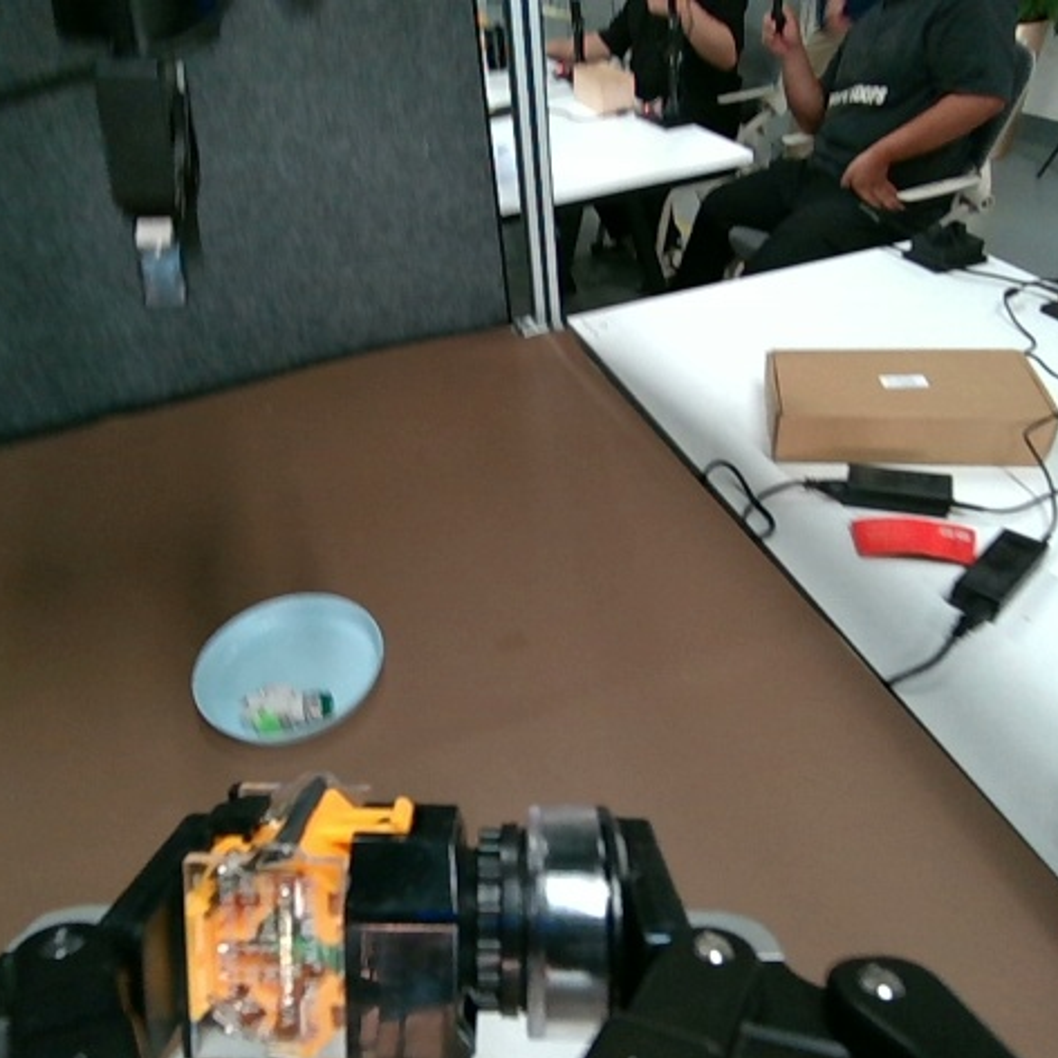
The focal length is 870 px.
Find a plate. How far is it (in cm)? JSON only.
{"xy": [299, 639], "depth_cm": 86.2}
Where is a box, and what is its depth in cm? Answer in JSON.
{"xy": [841, 404], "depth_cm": 99.7}
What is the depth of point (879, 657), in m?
0.780
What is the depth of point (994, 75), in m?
1.887
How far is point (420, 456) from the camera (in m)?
1.122
